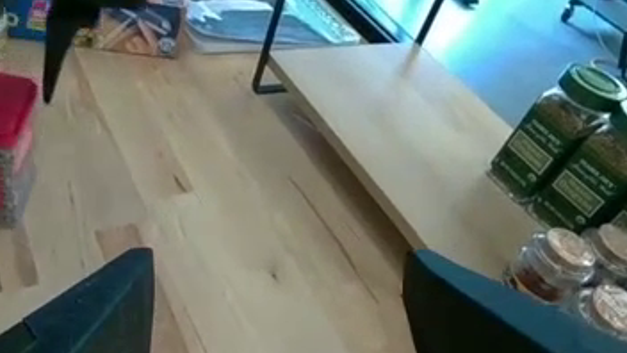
(1) To put the green-lidded jar near 567,114 dead centre, is aiming the camera a bit more to the right the correct fix?
Solution: yes
(2) From the camera's view, which way would the tan-lidded jar near 551,268 have to be slid to move it away from the gripper, left or right?
Solution: right
(3) If the photo were rotated 180 degrees, which side would the green-lidded jar near 567,114 end up on, right or left?
Solution: left
